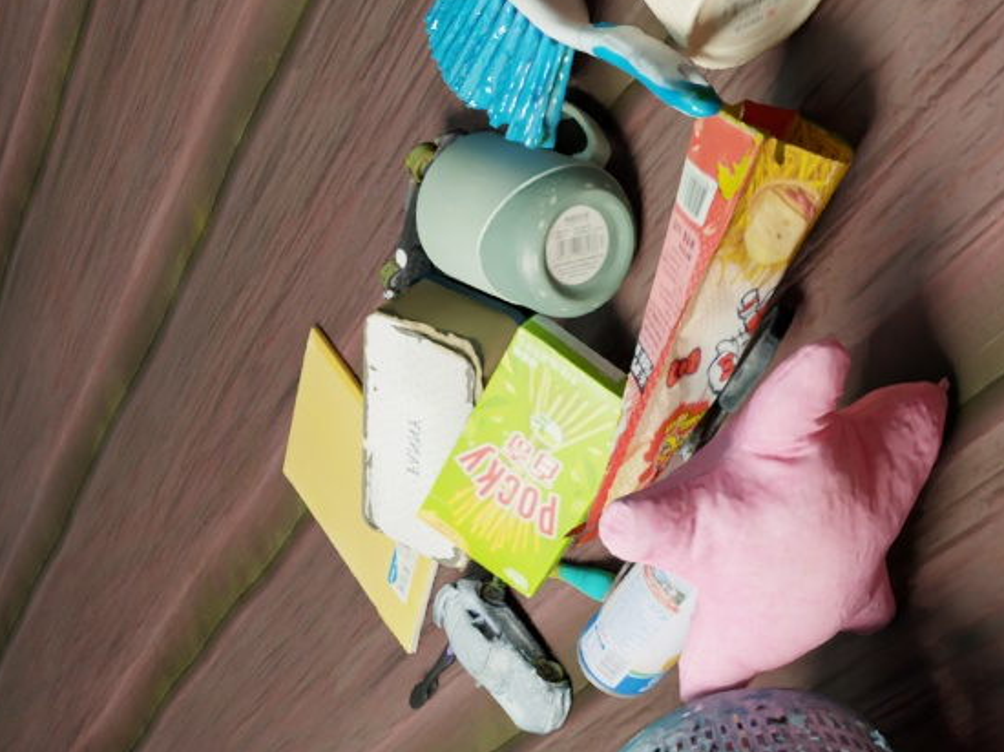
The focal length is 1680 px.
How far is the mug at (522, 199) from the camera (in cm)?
91.0
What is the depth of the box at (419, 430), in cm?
102.1
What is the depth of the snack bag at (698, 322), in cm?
78.2
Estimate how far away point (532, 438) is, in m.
0.938
